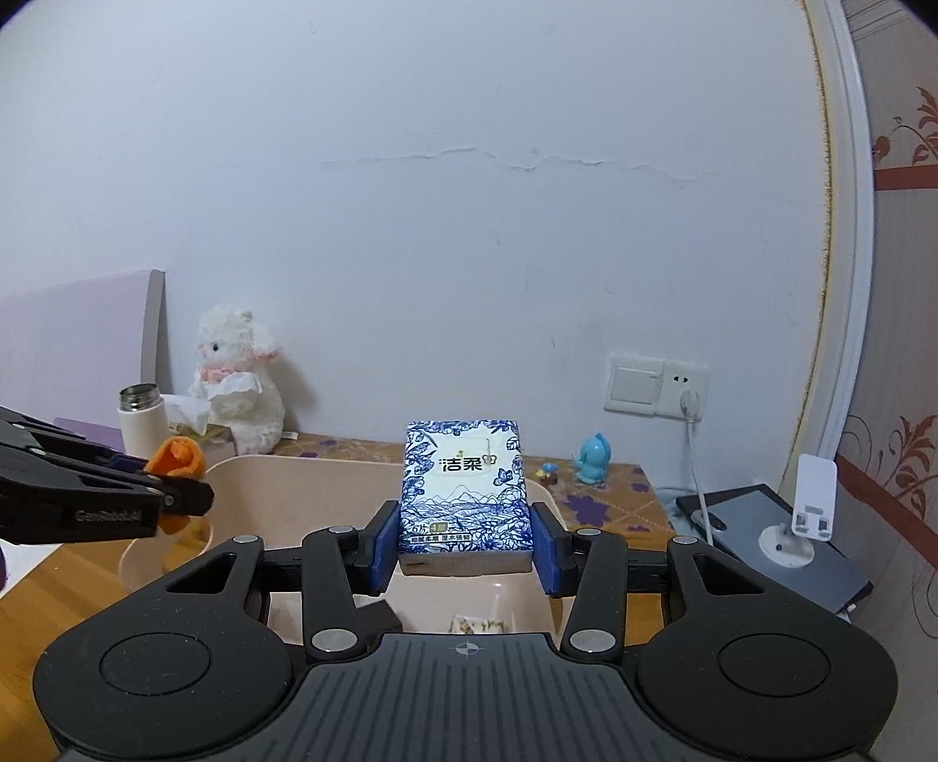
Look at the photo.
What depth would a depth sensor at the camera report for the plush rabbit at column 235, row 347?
Maybe 0.579 m.

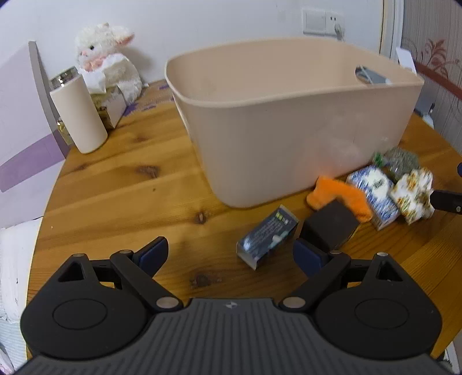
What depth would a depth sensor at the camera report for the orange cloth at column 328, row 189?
Maybe 0.178 m.

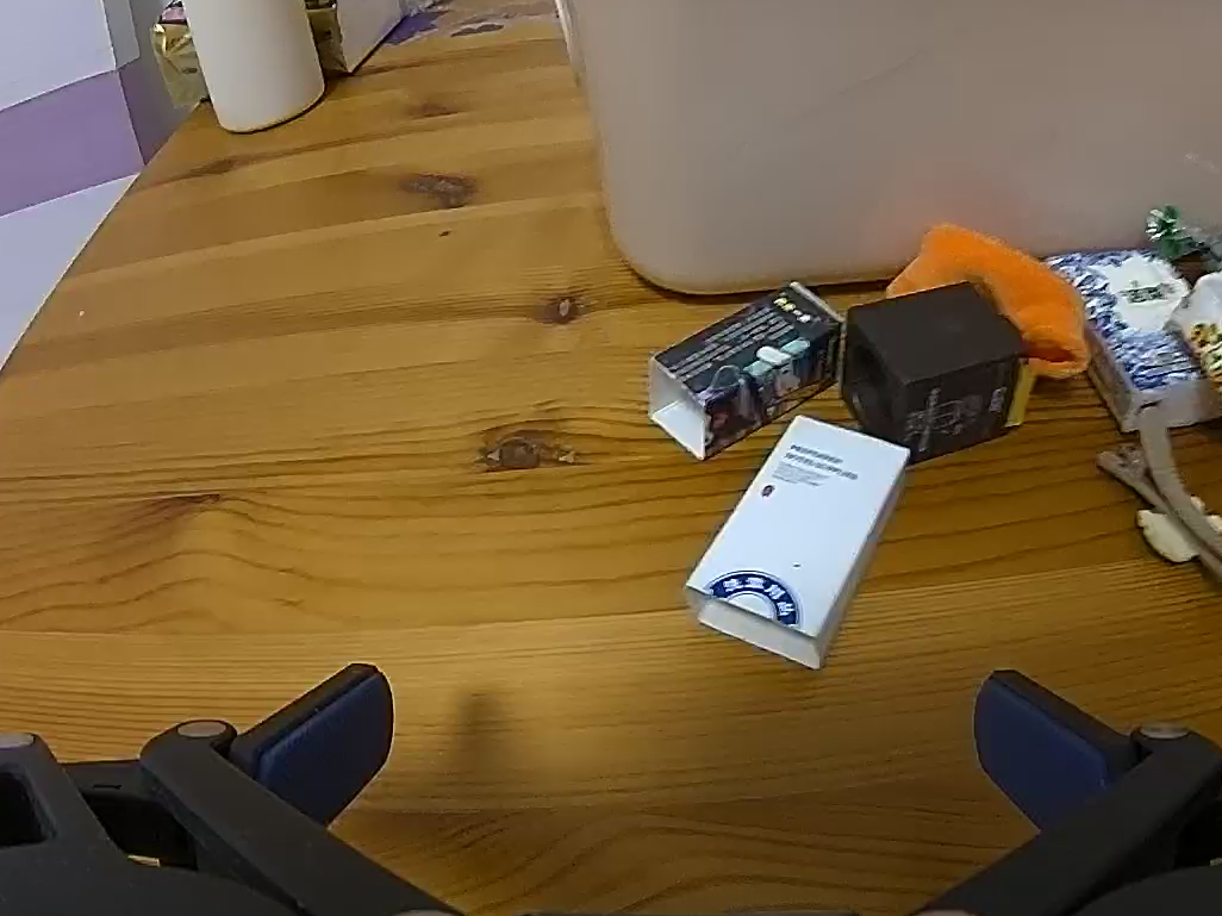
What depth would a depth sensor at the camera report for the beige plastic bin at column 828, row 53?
Maybe 0.212 m.

